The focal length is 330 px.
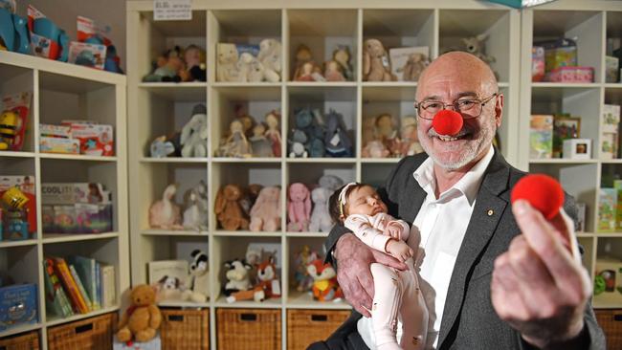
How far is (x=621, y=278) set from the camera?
72.5 inches

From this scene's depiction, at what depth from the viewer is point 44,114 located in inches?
77.5

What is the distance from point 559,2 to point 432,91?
50.4 inches

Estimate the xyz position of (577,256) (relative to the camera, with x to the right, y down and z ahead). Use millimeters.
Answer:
(379, 116, 466)

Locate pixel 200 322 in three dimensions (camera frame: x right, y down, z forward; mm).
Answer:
(-616, 824, 1824)

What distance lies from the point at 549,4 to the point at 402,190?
52.7 inches

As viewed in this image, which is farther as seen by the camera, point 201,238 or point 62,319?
point 201,238

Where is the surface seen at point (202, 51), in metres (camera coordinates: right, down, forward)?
(-0.68, -0.78, 2.05)

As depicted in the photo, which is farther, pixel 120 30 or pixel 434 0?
pixel 120 30

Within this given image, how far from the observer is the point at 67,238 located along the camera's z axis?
5.41 ft

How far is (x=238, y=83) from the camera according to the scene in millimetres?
1773

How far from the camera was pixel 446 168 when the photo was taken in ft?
3.48

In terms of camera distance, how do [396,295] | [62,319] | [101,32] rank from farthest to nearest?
[101,32]
[62,319]
[396,295]

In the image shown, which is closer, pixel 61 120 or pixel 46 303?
pixel 46 303

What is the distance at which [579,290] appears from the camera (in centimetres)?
44

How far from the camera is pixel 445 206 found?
41.7 inches

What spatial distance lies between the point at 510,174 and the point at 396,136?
1030 mm

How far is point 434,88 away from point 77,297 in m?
1.96

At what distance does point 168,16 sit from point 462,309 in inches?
73.9

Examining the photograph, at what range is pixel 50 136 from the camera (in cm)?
164

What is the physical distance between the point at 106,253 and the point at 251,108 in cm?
121

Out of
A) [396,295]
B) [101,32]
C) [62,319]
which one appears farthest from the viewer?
[101,32]

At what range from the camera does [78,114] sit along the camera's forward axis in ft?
6.73
